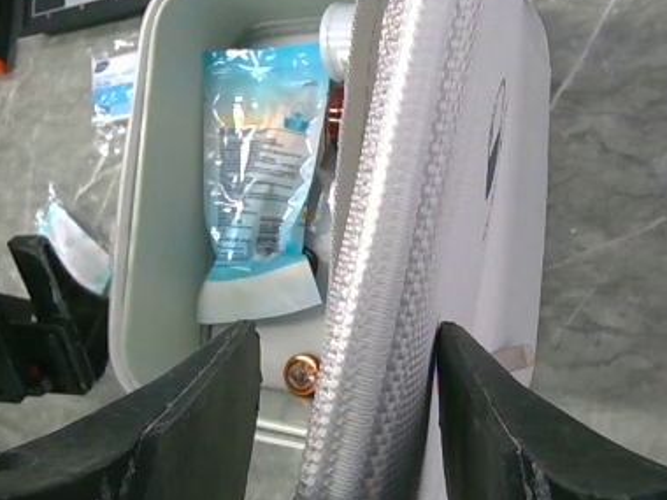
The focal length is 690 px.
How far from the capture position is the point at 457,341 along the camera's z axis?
126 mm

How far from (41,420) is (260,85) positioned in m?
0.32

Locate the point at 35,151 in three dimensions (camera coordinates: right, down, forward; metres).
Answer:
(-0.241, -0.080, 0.572)

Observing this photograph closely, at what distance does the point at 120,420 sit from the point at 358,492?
0.04m

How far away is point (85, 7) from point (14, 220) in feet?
0.59

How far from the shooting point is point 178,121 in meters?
0.43

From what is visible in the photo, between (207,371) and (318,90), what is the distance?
32.0 cm

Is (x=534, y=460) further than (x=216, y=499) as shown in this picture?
No

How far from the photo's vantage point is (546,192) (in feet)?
1.23

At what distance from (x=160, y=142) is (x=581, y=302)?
260mm

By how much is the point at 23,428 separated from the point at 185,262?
9.10 inches

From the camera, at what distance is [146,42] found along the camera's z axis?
0.41 m

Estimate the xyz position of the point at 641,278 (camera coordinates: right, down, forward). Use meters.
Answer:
(0.160, 0.015, 0.349)

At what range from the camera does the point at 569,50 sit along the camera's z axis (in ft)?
1.23

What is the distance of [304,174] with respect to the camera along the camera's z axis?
1.352 feet

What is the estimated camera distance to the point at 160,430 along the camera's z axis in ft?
0.28

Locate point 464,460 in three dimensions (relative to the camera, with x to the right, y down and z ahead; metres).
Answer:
(0.020, 0.031, 0.102)

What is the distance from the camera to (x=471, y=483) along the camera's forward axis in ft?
0.31

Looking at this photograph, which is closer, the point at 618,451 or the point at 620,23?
the point at 618,451

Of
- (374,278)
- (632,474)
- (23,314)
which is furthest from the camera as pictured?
(23,314)

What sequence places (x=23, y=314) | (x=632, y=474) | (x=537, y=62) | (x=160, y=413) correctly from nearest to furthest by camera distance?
(x=632, y=474) < (x=160, y=413) < (x=537, y=62) < (x=23, y=314)

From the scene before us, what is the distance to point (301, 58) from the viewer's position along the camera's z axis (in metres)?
0.42

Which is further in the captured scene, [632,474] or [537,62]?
[537,62]
